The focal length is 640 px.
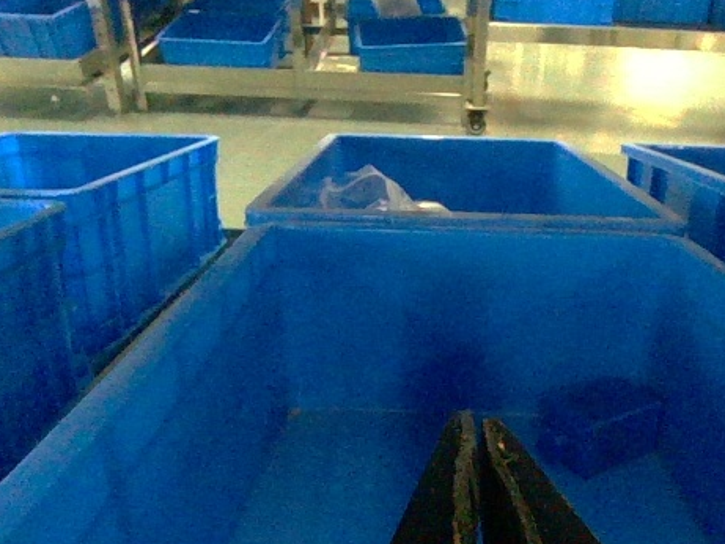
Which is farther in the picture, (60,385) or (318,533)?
(60,385)

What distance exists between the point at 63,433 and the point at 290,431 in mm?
275

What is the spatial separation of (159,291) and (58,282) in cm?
22.8

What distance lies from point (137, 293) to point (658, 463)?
21.08 inches

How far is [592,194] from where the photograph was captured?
69.7 centimetres

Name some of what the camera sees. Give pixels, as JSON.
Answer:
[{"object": "large blue bin", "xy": [376, 321]}]

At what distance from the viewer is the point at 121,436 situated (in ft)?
0.80

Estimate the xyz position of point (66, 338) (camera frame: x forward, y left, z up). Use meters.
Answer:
(0.534, 0.238, -0.055)

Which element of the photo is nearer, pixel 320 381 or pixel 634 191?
pixel 320 381

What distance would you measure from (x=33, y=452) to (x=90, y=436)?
0.02 meters

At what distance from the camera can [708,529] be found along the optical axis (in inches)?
14.20

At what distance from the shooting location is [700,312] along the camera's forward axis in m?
0.39

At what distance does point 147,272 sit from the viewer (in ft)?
2.39

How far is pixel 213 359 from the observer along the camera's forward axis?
0.34m

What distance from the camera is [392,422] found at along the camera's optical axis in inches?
19.34

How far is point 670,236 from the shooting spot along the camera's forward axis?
0.45m

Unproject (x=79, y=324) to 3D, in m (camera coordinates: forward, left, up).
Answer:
(0.594, 0.253, -0.048)
